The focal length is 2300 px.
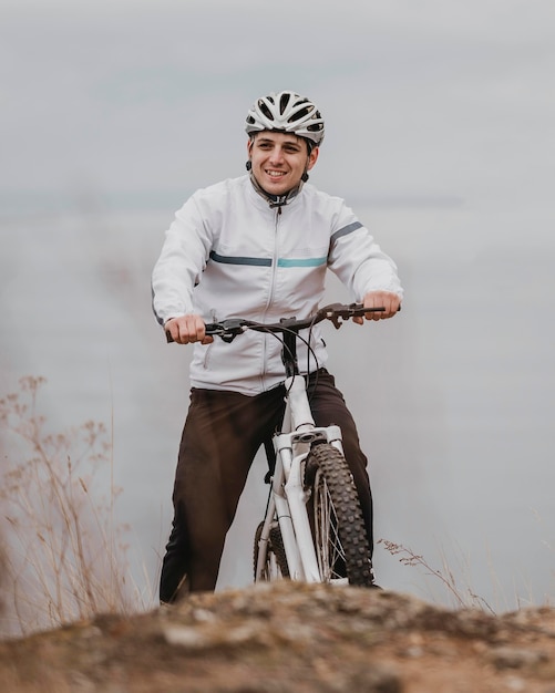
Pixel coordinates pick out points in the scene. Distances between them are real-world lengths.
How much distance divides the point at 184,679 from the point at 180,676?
0.15ft

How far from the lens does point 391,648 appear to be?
6.62 m

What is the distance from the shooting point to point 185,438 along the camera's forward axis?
11.9 m

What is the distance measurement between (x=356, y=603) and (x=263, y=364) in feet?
14.6

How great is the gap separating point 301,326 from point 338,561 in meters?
1.16

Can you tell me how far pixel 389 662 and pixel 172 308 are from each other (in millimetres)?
4189

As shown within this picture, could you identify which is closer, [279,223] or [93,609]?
[93,609]

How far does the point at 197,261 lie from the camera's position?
11449 mm

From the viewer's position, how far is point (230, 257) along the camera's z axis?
462 inches

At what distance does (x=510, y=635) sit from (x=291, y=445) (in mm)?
3633

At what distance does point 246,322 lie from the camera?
10244 mm

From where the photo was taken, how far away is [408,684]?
6.01 m

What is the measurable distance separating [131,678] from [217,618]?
89 centimetres

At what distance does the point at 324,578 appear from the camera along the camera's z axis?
10237 mm

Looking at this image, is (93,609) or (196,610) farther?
(93,609)

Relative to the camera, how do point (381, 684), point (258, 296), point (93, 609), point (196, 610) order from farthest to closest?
1. point (258, 296)
2. point (93, 609)
3. point (196, 610)
4. point (381, 684)

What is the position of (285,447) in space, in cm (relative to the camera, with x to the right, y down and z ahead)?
(4, 47, 1073)

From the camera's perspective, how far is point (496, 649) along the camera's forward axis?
671 cm

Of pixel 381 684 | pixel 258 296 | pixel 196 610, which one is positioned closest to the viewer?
pixel 381 684

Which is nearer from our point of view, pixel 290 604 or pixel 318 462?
pixel 290 604

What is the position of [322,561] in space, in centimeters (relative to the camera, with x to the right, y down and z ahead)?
(20, 97, 1039)

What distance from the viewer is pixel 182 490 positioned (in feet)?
38.4

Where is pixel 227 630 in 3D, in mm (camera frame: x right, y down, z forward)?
(-139, 793, 6426)
